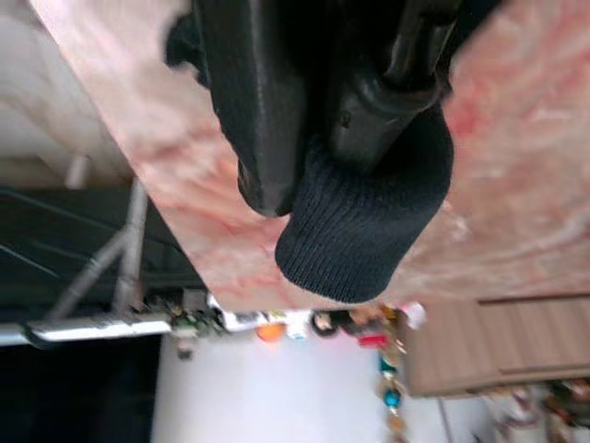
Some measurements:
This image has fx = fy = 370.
From the camera, how far is pixel (183, 175) (mm)? Tell me briefly.
=> The depth is 276mm.
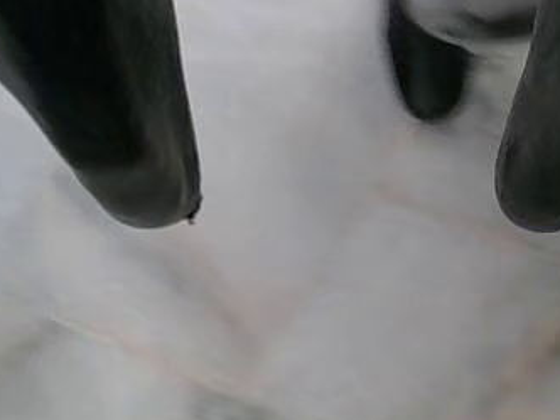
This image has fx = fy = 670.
From the camera, how far is pixel (193, 309) (mm)? Tell me briefly.
=> The depth is 638mm.
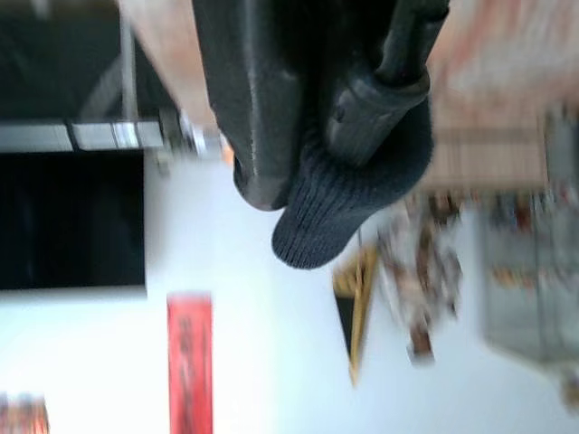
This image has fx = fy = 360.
From the camera, how far is pixel (456, 53) (mm)? Tell me briefly.
=> The depth is 555mm.
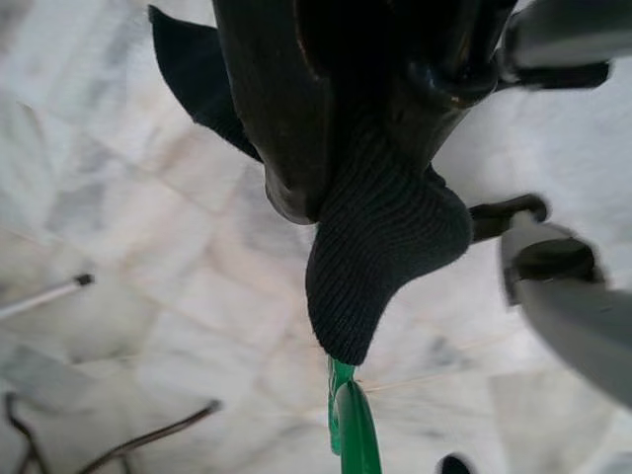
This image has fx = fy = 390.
From the camera, how far is pixel (182, 255) (mm)? Tell me briefly.
=> The depth is 886mm.
